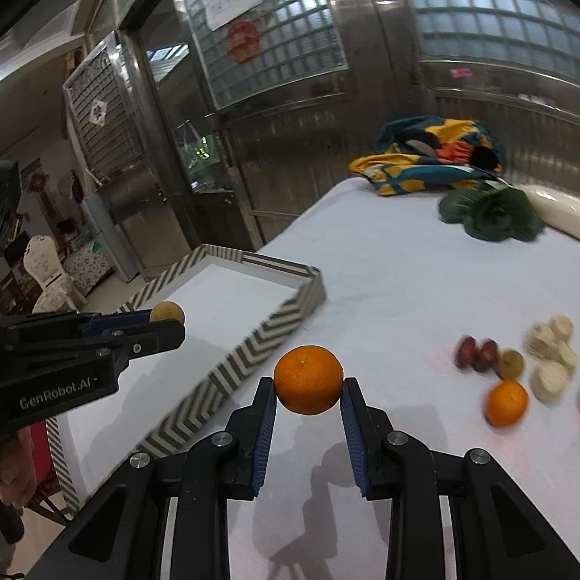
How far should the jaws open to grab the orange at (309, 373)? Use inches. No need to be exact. That'd be about 1 inch.
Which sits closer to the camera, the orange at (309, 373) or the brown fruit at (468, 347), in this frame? The orange is closer.
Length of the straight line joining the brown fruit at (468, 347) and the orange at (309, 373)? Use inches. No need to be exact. My estimate is 6 inches.
